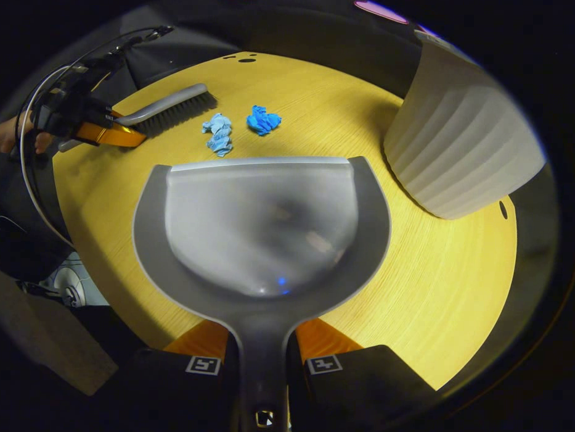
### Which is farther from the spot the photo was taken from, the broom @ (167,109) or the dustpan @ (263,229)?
The broom

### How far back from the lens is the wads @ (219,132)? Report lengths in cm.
About 23.2 centimeters

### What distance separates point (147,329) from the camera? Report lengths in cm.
About 13.8 centimeters

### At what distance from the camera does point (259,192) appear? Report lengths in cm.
About 17.6 centimeters

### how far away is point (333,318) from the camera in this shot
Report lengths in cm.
About 16.8 centimeters

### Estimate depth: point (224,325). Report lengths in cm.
About 9.7 centimeters

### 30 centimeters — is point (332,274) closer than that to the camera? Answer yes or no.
Yes

